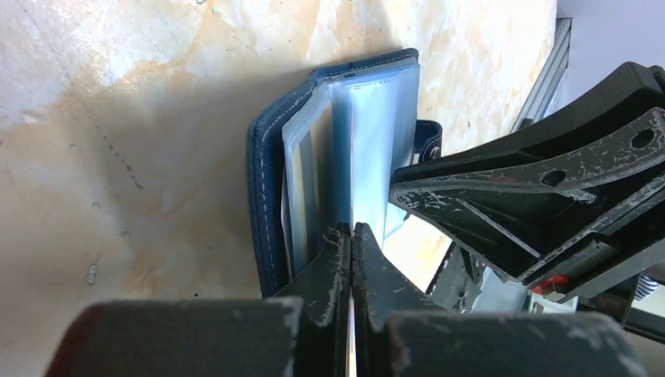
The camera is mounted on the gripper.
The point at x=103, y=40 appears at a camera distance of 9.8 cm.
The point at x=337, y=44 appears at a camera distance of 16.6 cm.
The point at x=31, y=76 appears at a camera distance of 8.9 cm.
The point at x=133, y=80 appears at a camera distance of 10.6 cm.
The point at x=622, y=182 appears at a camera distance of 14.2 cm.
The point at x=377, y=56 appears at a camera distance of 18.5 cm.
